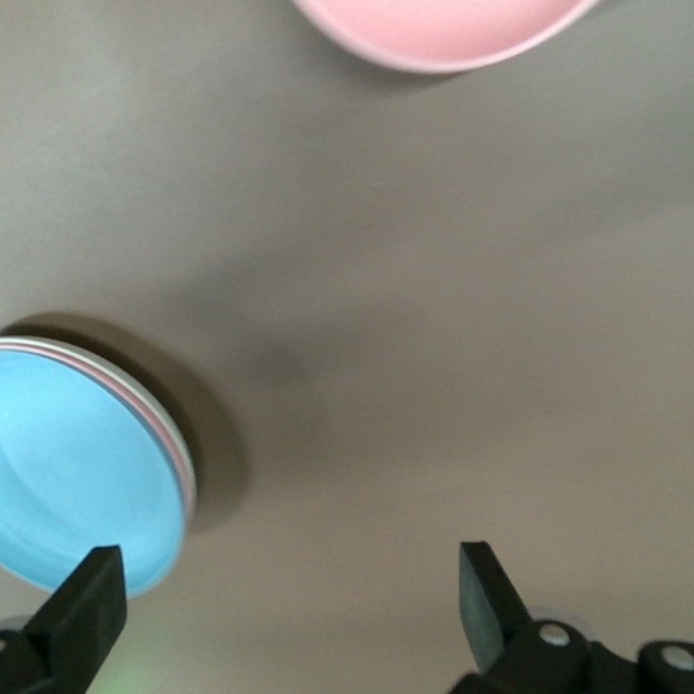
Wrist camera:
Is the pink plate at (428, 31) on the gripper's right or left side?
Right for the pink plate at (428, 31).
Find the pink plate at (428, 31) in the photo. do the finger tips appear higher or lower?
The finger tips are lower in the photo.
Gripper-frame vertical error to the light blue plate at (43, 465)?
Move 6 centimeters down.
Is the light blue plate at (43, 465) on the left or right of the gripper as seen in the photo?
I'd say left.
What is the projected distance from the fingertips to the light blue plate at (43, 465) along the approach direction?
Approximately 24 centimeters.
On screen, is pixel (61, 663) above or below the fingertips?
Pixel (61, 663) appears below the fingertips in the image.
